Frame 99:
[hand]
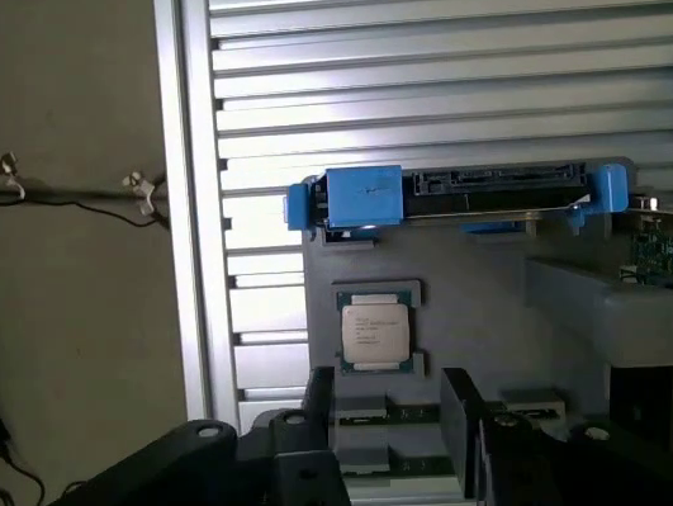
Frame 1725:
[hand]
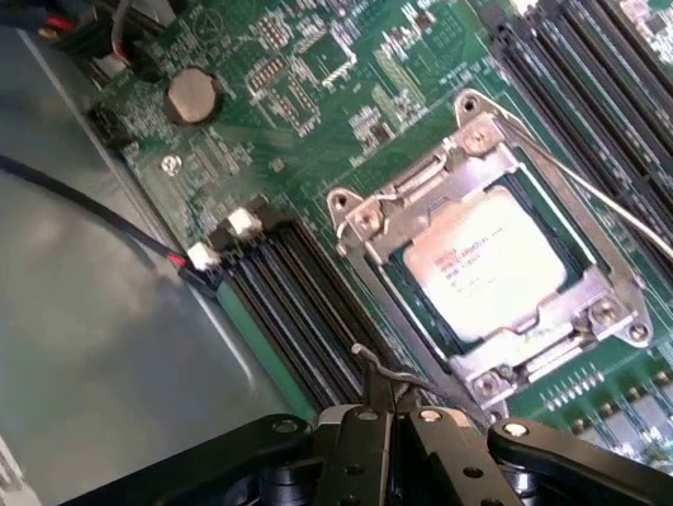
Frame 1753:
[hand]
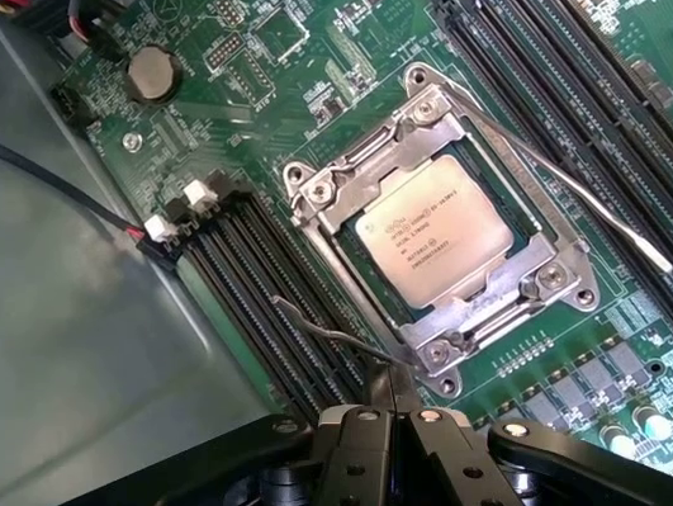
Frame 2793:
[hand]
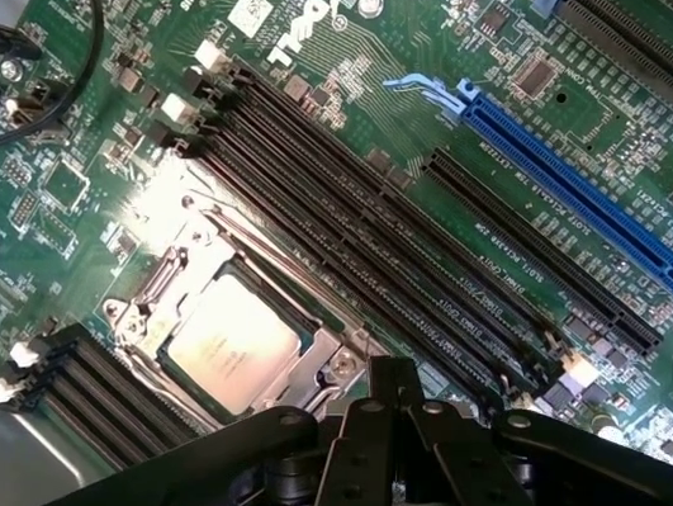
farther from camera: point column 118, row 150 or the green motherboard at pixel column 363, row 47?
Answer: Given point column 118, row 150 and the green motherboard at pixel column 363, row 47, the farther one from the lens is point column 118, row 150.
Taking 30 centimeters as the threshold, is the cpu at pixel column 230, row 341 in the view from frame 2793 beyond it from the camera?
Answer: no
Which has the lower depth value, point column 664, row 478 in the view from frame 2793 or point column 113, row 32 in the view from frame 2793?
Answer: From the camera's viewpoint, the closer of point column 664, row 478 in the view from frame 2793 and point column 113, row 32 in the view from frame 2793 is point column 664, row 478 in the view from frame 2793.
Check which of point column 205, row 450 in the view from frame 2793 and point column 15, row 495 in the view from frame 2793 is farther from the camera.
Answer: Between point column 205, row 450 in the view from frame 2793 and point column 15, row 495 in the view from frame 2793, the one lying at greater depth is point column 15, row 495 in the view from frame 2793.
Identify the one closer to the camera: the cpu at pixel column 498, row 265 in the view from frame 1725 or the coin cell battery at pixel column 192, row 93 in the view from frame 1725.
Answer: Of the cpu at pixel column 498, row 265 in the view from frame 1725 and the coin cell battery at pixel column 192, row 93 in the view from frame 1725, the shallower in depth is the cpu.
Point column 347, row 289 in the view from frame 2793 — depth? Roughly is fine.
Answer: The distance from the camera to point column 347, row 289 in the view from frame 2793 is 17 centimeters.
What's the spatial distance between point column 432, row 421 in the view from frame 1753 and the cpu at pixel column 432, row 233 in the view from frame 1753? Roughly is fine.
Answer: Between point column 432, row 421 in the view from frame 1753 and the cpu at pixel column 432, row 233 in the view from frame 1753, the distance is 7 centimeters.
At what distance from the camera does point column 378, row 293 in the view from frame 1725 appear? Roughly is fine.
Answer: Seen from the camera, point column 378, row 293 in the view from frame 1725 lies at a depth of 18 centimeters.
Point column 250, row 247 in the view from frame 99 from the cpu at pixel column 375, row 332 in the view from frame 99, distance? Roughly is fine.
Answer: Between point column 250, row 247 in the view from frame 99 and the cpu at pixel column 375, row 332 in the view from frame 99, the distance is 10 centimeters.
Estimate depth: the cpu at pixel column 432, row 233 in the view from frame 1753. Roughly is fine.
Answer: The depth of the cpu at pixel column 432, row 233 in the view from frame 1753 is 17 centimeters.
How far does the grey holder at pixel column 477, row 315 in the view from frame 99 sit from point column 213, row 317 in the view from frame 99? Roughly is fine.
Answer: The real-world distance between point column 213, row 317 in the view from frame 99 and the grey holder at pixel column 477, row 315 in the view from frame 99 is approximately 18 centimeters.
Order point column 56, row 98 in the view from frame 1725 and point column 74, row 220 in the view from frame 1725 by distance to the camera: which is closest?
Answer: When point column 56, row 98 in the view from frame 1725 and point column 74, row 220 in the view from frame 1725 are compared by distance to the camera, the closer is point column 74, row 220 in the view from frame 1725.
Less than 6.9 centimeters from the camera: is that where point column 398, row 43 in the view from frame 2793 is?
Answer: no
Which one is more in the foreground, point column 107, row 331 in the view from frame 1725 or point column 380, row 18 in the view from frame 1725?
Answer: Looking at point column 107, row 331 in the view from frame 1725 and point column 380, row 18 in the view from frame 1725, what sits nearer the lens is point column 107, row 331 in the view from frame 1725.
